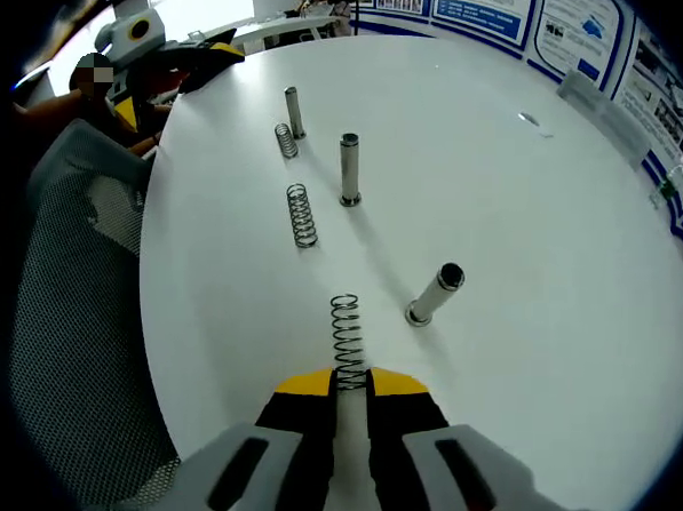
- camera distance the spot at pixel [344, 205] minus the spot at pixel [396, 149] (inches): -1.3
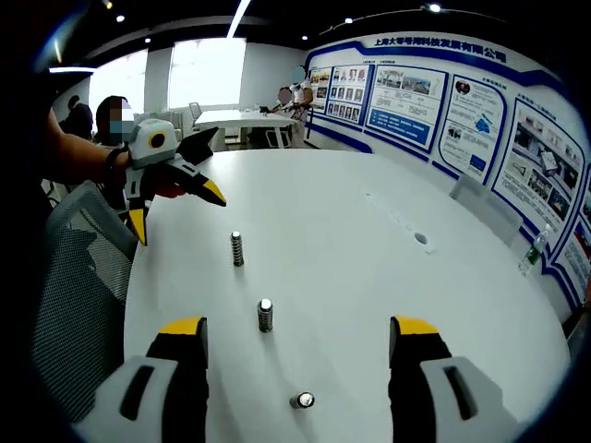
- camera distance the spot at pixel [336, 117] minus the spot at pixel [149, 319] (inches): 112.7
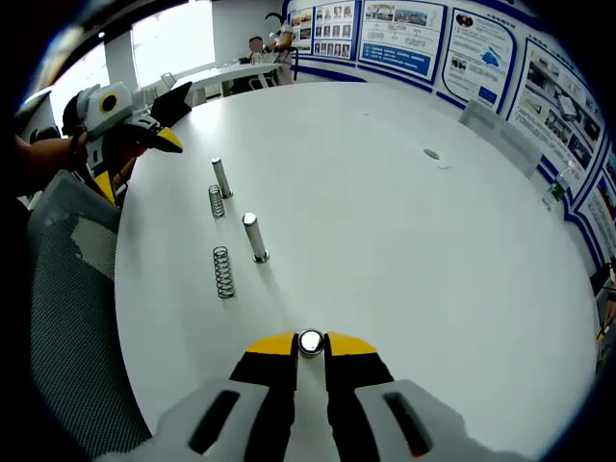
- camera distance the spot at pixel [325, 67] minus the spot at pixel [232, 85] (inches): 20.5
